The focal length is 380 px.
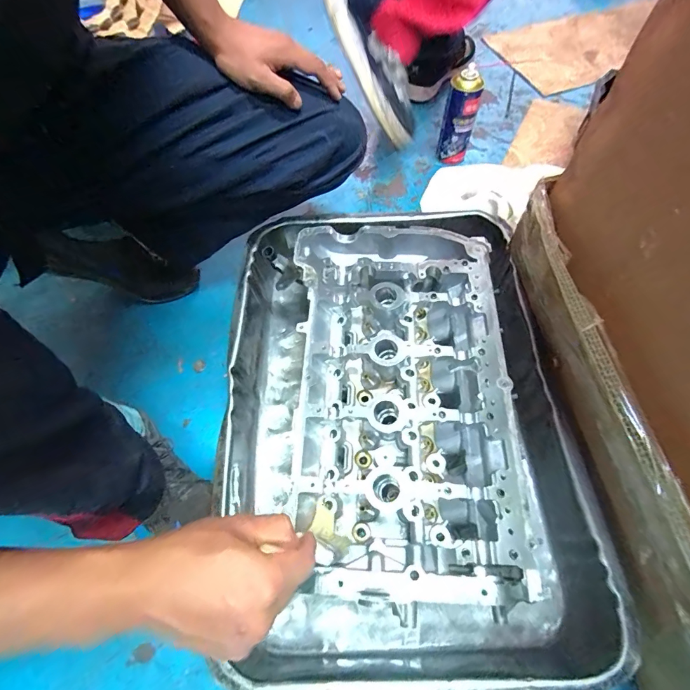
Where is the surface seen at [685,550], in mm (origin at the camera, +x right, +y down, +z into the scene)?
(269, 162, 299)

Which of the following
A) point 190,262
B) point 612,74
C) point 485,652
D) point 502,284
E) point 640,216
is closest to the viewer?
point 640,216

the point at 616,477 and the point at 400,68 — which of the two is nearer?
the point at 616,477

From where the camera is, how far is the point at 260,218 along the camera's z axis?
2.060ft

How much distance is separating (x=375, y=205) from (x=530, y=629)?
2.455 feet

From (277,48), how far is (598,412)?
1.822 ft

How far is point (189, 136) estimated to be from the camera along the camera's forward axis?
491 millimetres

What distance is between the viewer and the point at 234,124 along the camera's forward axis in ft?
1.614

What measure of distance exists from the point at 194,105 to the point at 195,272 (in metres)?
0.299

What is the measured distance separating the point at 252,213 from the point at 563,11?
1335 mm

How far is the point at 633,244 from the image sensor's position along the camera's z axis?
36.9 cm

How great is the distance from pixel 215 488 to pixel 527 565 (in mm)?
341

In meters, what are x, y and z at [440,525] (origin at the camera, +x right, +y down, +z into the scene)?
(0.114, 0.215, 0.451)

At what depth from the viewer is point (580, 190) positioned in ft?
1.410

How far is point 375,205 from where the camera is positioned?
810mm

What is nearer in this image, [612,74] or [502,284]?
[502,284]

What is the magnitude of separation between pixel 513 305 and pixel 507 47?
1.000 m

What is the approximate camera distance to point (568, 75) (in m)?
0.989

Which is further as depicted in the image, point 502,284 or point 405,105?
point 405,105

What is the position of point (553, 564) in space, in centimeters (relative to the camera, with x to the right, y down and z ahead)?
(25.6, 26.9, 46.4)

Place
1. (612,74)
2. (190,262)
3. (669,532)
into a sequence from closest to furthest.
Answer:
(669,532) → (190,262) → (612,74)

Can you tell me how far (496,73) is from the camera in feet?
3.349

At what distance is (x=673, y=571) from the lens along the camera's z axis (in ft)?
1.033
